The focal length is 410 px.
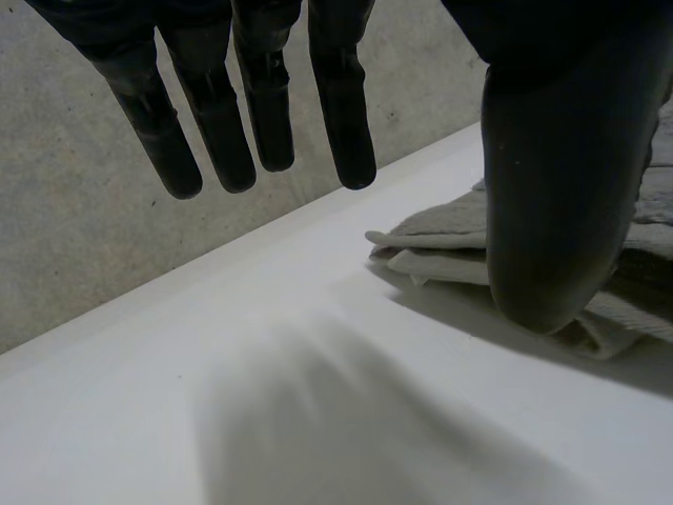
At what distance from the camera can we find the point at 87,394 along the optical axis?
30.6cm

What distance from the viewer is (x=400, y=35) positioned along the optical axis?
27.53 inches

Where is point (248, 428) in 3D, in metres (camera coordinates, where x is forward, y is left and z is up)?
(0.194, 0.042, -0.082)

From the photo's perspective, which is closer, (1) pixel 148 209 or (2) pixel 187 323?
(2) pixel 187 323

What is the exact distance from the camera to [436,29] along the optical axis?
725 mm

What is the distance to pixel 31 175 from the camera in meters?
0.530

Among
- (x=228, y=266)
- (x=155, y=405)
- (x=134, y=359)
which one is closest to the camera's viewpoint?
(x=155, y=405)

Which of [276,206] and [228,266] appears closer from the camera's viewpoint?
[228,266]

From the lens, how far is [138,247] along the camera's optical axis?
1.950 ft

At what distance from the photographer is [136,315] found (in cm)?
45.9

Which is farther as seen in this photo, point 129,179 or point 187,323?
point 129,179

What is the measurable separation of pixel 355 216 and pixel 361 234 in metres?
0.077

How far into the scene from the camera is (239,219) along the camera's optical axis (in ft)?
2.116

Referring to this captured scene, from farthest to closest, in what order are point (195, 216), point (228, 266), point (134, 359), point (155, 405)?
point (195, 216) > point (228, 266) > point (134, 359) > point (155, 405)

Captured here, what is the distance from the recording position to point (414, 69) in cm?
72.1

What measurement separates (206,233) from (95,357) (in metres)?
0.284

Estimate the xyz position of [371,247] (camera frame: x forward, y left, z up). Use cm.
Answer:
(34.6, -2.9, 0.7)

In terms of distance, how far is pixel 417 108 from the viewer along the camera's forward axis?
737 mm

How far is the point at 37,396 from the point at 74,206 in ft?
0.979

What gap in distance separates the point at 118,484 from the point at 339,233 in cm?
29.2

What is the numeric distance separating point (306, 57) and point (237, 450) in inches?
23.94

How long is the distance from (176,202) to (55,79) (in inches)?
8.24

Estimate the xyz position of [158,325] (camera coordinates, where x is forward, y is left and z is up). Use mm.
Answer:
(390, 170, -66)
